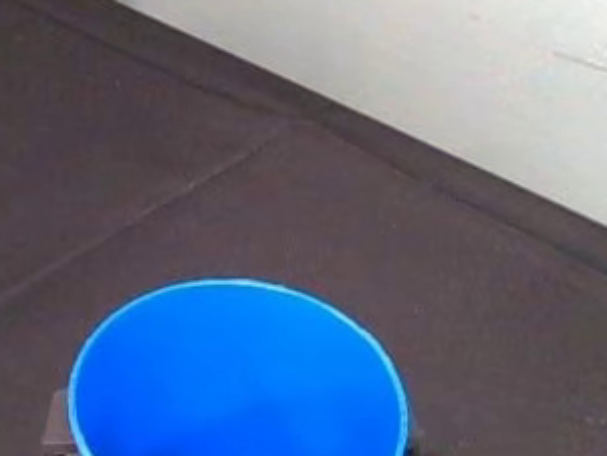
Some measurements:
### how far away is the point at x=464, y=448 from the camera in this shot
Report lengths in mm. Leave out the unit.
296

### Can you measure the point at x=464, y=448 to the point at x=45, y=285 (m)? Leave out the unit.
0.182

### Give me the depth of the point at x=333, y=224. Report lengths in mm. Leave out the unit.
390

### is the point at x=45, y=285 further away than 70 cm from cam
no

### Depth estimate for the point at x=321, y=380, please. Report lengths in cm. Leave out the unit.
18.0

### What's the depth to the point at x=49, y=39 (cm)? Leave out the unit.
52.1

